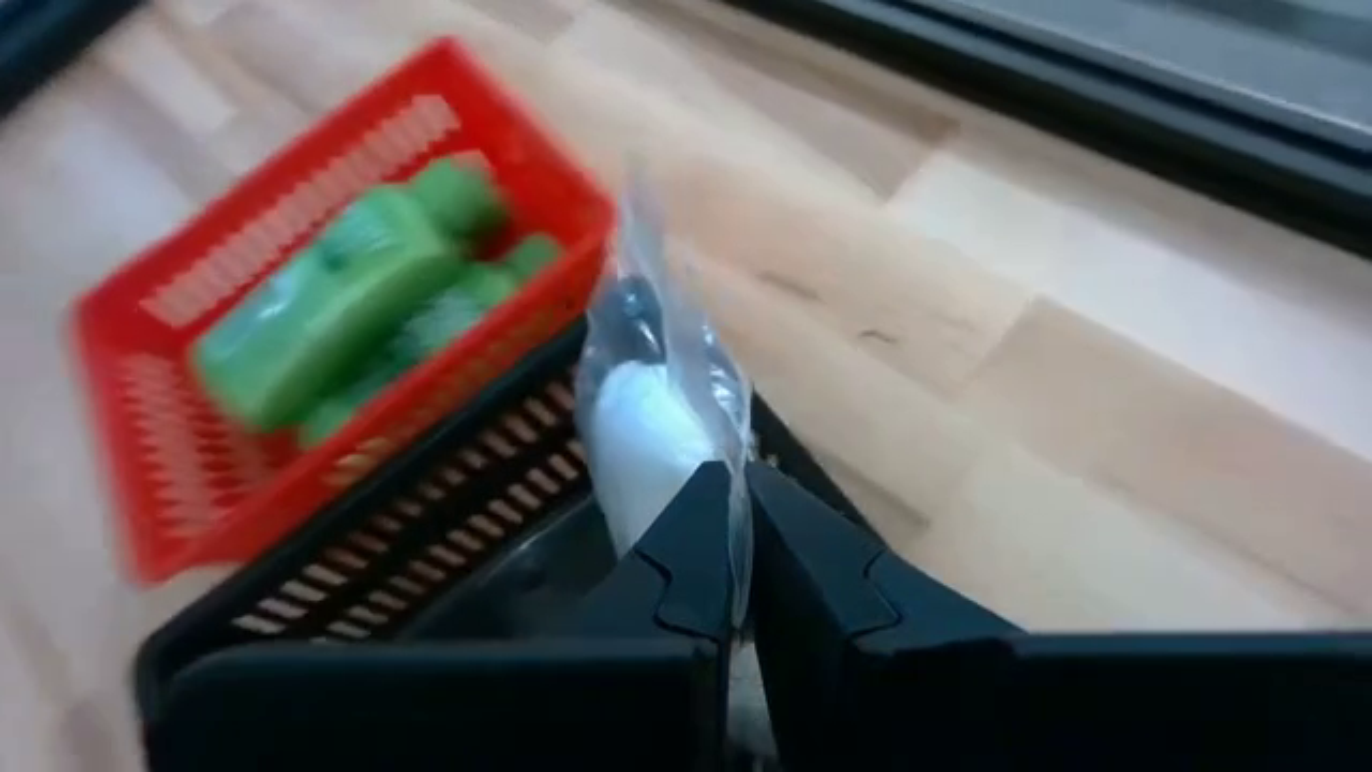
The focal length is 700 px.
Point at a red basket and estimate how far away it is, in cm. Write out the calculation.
Pixel: (221, 485)
Edges: (111, 469), (552, 142)
Size in the image = √((552 - 111)² + (469 - 142)²) = 549 px
Actual size ≈ 14.9 cm
Depth = focal length × actual size / size in the image = 700 × 14.9 / 549 = 19.0 cm
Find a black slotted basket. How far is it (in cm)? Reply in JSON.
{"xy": [459, 547], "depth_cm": 19.8}
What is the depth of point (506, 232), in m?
0.231
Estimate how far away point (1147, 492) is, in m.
0.175
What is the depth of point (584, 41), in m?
0.300
